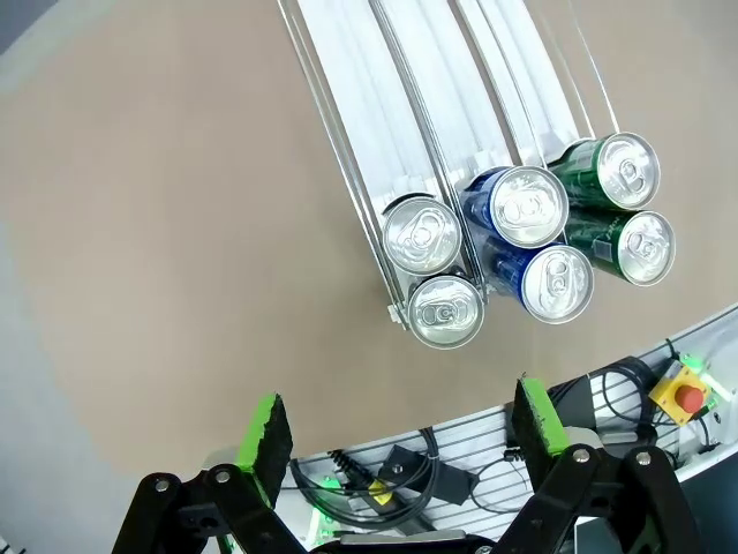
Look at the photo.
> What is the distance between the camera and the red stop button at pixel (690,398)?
0.449 m
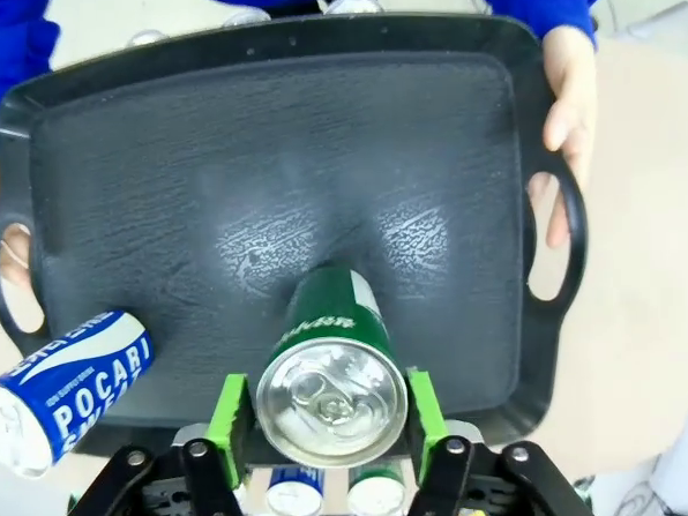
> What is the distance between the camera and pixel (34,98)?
0.235 m
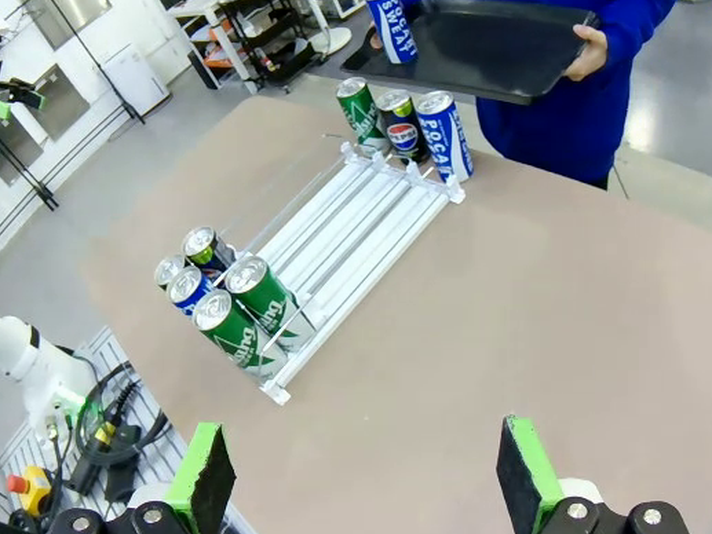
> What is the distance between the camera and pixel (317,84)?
2.960 m
